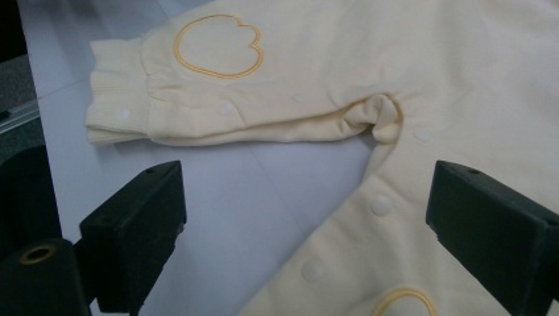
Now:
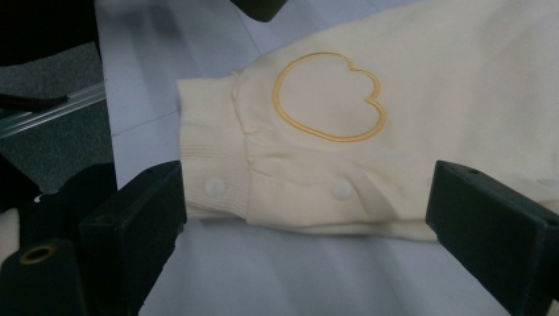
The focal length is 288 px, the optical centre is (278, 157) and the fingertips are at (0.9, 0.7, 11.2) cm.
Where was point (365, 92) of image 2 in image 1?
[249, 40]
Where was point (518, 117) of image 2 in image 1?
[360, 47]
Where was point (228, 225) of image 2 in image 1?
[138, 148]
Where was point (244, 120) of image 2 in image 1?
[147, 65]
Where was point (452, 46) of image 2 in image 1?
[320, 3]
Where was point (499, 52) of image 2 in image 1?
[351, 4]
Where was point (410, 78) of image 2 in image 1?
[285, 28]
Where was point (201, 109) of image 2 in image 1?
[111, 61]
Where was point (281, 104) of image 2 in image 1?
[180, 53]
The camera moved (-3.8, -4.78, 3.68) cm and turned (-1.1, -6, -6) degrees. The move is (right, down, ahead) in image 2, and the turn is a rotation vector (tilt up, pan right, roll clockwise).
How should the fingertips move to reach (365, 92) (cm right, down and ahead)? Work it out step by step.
Same point in image 1: (249, 40)
Lens distortion: small
Corrected for the turn = (249, 40) rotated by (1.1, 6, 6) degrees = (292, 33)
Shift in x = 292 − 365 = -73 px
Pixels from centre = 292 − 278 = 14 px
Depth = (focal length × move right − pixels from centre × move ahead) / shift = (288 × (-3.8) − 14 × 3.68) / (-73) = (-1094.4 − 51.52) / (-73) = -1145.92 / (-73) = 15.7 cm
Right of the camera = (x − centre x) × depth / focal length = (365 − 278) × 15.7 / 288 = 4.7 cm
Down from the camera = (y − centre y) × depth / focal length = (92 − 157) × 15.7 / 288 = -3.5 cm
Offset = (right, down, depth) − fingertips = (4.7, -3.5, 15.7) − (0.9, 0.7, 11.2) = (3.8, -4.2, 4.5) cm
Is that point where the fingertips would close? no
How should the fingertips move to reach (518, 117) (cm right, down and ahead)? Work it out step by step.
Same point in image 1: (360, 47)
Lens distortion: small
Corrected for the turn = (360, 47) rotated by (1.1, 6, 6) degrees = (407, 47)
Shift in x = 407 − 518 = -111 px
Pixels from centre = 407 − 278 = 129 px
Depth = (focal length × move right − pixels from centre × move ahead) / shift = (288 × (-3.8) − 129 × 3.68) / (-111) = (-1094.4 − 474.72) / (-111) = -1569.12 / (-111) = 14.1 cm
Right of the camera ≈ 11.9 cm
Down from the camera ≈ -2.0 cm
Offset = (right, down, depth) − fingertips = (11.9, -2.0, 14.1) − (0.9, 0.7, 11.2) = (11.0, -2.7, 2.9) cm
Is that point where the fingertips would close? no
